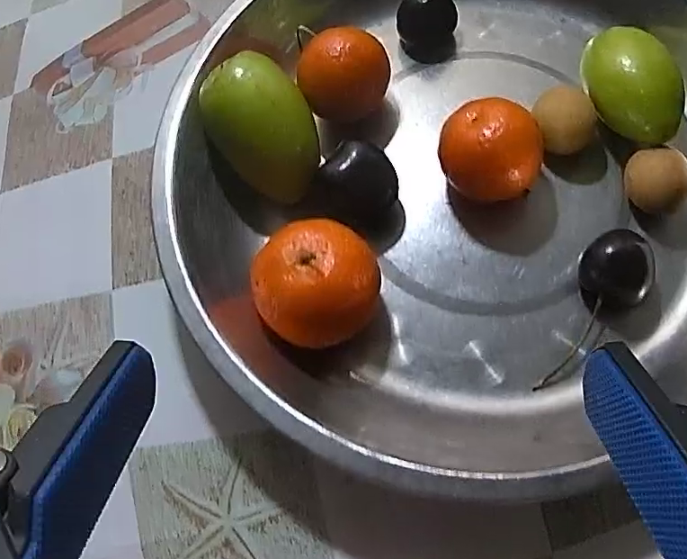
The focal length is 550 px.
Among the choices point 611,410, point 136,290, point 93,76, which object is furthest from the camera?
point 93,76

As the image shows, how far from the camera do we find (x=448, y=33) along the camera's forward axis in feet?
0.706

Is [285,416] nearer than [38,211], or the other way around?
[285,416]

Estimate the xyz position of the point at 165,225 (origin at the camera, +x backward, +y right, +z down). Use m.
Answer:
(-0.174, -0.059, -0.016)

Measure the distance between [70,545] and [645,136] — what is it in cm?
20.2

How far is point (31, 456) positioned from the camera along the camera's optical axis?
75 mm

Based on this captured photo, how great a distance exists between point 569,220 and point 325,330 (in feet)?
0.324

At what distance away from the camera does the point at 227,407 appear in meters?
0.186

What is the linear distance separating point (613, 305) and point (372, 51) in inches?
4.90

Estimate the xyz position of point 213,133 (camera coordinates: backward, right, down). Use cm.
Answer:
(-18.9, -4.7, -5.1)

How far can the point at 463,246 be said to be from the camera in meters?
0.193

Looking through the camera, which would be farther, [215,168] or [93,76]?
[93,76]

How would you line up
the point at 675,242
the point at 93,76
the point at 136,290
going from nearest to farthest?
1. the point at 675,242
2. the point at 136,290
3. the point at 93,76

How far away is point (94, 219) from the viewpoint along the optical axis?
218mm

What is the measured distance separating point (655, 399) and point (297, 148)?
140 mm

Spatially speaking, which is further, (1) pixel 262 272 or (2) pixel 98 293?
(2) pixel 98 293

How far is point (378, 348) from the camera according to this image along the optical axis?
18.6cm

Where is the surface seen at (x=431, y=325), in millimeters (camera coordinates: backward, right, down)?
(-186, 30, 16)

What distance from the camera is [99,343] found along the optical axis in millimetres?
200

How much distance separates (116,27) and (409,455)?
0.252 meters

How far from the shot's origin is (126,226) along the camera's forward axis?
0.705 ft

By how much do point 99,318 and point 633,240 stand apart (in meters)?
0.197

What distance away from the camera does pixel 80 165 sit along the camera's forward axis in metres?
0.229
